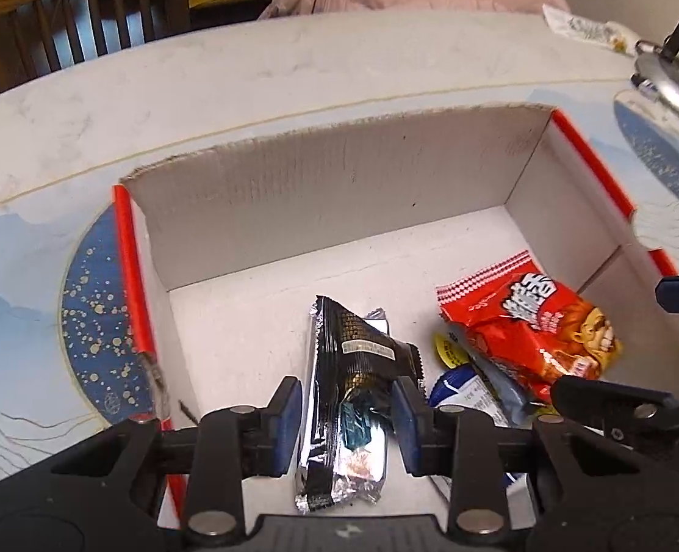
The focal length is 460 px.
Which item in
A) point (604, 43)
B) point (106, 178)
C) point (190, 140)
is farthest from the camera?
point (604, 43)

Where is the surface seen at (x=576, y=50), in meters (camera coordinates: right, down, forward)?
(0.349, -0.335, 0.553)

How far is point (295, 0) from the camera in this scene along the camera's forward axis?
662 millimetres

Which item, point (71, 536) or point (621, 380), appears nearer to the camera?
point (71, 536)

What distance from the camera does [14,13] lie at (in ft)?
1.947

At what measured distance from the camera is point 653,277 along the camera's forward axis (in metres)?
0.228

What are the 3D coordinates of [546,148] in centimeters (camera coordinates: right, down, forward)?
(14.8, -9.1, 29.4)

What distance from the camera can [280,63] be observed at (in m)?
0.440

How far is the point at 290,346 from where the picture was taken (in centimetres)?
28.4

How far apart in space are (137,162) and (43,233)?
0.329 ft

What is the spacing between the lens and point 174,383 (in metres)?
0.197

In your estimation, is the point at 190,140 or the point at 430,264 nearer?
the point at 430,264

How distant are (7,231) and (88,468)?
332 mm

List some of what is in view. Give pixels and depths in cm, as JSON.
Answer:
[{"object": "long snack packet", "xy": [346, 403], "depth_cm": 23.2}]

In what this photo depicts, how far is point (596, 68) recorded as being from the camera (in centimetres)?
53.7

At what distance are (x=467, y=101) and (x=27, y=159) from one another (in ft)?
1.445

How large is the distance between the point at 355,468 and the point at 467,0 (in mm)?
719

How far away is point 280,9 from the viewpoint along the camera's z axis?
0.680m
